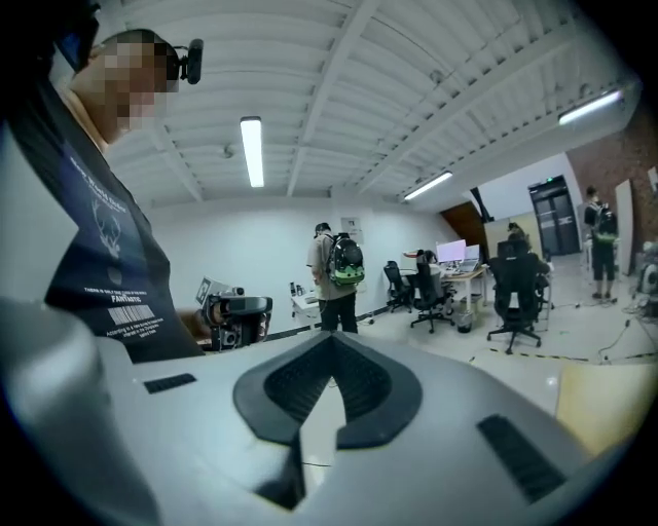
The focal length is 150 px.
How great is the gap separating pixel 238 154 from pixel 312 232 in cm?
184.9

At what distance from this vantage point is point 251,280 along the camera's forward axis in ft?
8.295

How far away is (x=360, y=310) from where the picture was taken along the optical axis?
3137 millimetres

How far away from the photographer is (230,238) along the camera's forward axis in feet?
8.140

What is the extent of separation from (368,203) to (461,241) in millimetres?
2176

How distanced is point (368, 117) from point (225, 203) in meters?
2.749

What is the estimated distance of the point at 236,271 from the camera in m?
2.458

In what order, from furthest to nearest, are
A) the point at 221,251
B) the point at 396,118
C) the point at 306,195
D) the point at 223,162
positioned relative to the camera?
the point at 306,195, the point at 221,251, the point at 223,162, the point at 396,118

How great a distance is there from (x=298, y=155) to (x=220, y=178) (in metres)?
1.483

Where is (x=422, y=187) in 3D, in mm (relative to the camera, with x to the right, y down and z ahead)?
(1895, -1453, 2822)

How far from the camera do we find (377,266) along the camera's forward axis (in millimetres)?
3434

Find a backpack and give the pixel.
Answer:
(337, 275)

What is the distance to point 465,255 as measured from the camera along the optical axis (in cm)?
225.0

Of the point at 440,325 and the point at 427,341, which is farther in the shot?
the point at 440,325

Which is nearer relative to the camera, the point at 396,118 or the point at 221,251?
the point at 396,118

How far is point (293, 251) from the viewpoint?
9.356ft

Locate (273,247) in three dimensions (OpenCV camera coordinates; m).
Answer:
(-1.047, -0.181, 2.739)

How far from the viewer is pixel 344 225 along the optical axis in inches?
126.51
